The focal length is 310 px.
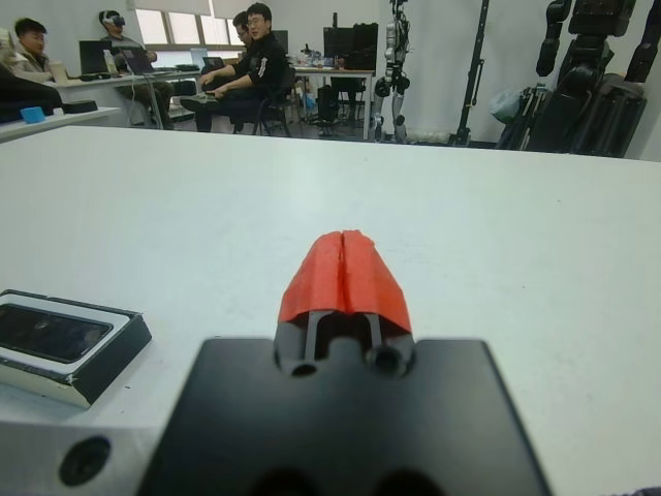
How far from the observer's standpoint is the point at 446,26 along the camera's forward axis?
2351 mm

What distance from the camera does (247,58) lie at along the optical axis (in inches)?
92.41

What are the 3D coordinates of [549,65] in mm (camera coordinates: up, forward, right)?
(1052, 1580, 1091)

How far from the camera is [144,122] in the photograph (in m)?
2.832

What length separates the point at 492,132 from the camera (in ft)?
8.532

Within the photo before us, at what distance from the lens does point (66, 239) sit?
0.972ft

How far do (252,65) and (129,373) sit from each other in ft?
9.012

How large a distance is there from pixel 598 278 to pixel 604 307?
4.2 cm

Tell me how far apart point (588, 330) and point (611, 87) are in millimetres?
2410

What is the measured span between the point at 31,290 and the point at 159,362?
145 millimetres

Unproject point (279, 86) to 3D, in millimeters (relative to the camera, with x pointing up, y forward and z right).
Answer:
(1414, 2399, -476)

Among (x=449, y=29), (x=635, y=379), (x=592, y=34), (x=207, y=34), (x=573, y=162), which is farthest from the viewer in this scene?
(x=207, y=34)

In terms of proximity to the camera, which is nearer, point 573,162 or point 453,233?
point 453,233

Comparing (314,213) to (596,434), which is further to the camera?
(314,213)

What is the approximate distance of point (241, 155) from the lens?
584 mm

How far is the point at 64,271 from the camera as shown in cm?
25.2

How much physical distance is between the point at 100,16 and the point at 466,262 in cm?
410.1

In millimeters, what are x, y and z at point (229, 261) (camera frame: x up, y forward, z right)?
(5, 268, -96)

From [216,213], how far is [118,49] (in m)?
3.298

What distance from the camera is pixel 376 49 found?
103.26 inches

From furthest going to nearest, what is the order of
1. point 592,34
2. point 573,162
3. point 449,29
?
1. point 449,29
2. point 592,34
3. point 573,162

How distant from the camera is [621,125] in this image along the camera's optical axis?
1.850 m

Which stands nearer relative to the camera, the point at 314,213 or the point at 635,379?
the point at 635,379
